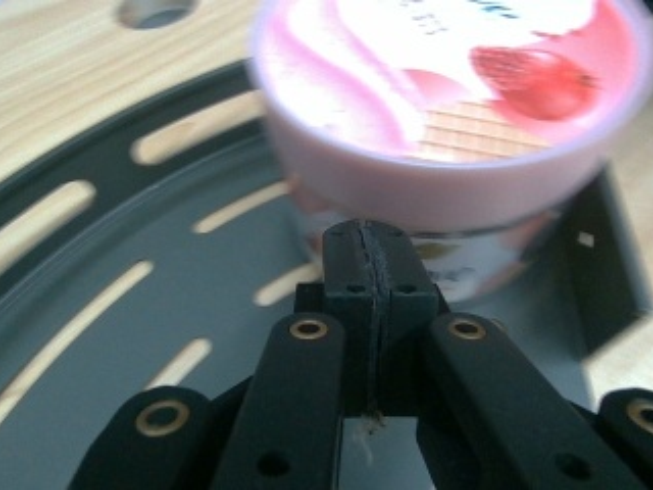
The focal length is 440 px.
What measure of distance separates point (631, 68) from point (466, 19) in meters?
0.040

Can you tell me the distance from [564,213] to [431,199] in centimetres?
6.9

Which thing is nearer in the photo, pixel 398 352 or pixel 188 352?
pixel 398 352

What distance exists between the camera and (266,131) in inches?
7.63

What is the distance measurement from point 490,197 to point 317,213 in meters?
0.046

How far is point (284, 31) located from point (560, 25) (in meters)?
0.069

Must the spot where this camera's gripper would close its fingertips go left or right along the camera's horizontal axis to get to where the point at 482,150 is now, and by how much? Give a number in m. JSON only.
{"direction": "right", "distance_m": 0.024}

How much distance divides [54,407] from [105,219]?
6.9 cm

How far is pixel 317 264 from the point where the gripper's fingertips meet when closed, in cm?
4.6

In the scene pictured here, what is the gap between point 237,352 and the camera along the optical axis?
0.145 meters

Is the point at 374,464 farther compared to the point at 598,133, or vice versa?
the point at 374,464

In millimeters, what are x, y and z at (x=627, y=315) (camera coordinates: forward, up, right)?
(110, -17, 74)

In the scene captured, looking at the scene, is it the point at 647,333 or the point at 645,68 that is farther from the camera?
the point at 647,333

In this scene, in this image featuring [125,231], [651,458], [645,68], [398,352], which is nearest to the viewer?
[651,458]

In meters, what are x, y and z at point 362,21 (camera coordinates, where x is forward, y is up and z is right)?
(0.115, 0.058, 0.009)

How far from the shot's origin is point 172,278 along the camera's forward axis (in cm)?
16.1

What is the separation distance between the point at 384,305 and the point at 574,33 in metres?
0.086

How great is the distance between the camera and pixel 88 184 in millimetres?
159

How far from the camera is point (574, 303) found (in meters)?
0.138

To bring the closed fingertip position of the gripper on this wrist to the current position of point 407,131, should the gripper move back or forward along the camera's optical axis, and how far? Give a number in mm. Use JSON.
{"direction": "back", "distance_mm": 19}

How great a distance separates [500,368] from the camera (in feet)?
0.210

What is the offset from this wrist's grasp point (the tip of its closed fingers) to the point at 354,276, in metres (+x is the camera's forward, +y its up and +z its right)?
(-0.032, 0.002, -0.003)

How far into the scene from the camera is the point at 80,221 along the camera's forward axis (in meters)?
0.166

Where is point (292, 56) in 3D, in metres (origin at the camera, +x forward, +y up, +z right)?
(0.110, 0.047, -0.008)

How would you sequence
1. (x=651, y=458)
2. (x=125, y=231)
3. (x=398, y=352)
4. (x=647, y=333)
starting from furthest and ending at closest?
(x=125, y=231) > (x=647, y=333) > (x=398, y=352) > (x=651, y=458)

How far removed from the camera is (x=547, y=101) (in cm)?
9.7

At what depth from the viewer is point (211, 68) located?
0.741 ft
